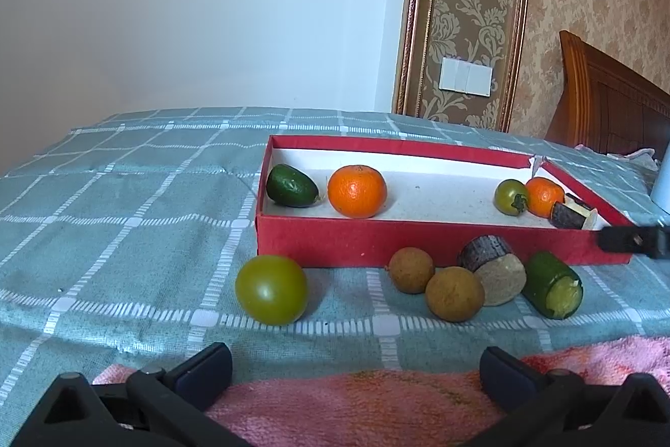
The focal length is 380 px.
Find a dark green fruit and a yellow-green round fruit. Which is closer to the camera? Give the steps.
Dark green fruit: at (289, 188), depth ≈ 27.6 cm
Yellow-green round fruit: at (269, 286), depth ≈ 16.6 cm
Depths: 16.6 < 27.6
Closer: yellow-green round fruit
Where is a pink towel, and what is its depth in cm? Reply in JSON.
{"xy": [376, 409], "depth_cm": 12.2}
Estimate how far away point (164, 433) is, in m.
0.071
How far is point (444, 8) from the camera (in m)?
0.795
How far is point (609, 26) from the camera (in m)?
1.041
